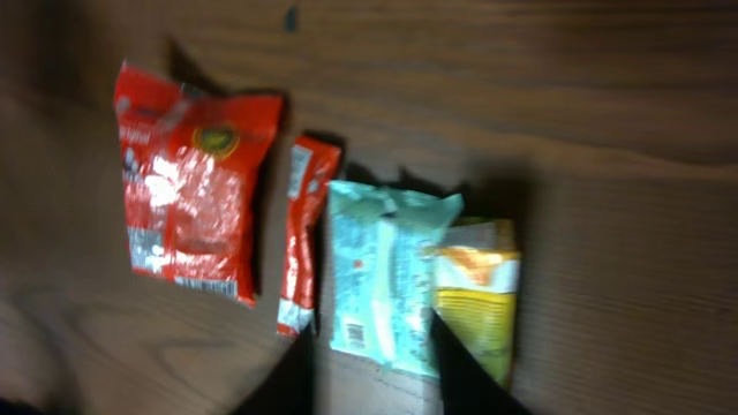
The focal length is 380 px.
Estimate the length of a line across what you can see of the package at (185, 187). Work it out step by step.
Actual size ~ 13.3 cm
Edges: (172, 280), (199, 93)
Size in pixels = sqrt((199 - 172)**2 + (280 - 93)**2) = 189 px
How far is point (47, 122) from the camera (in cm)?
33.2
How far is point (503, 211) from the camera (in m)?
0.222
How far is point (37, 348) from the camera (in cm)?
42.7
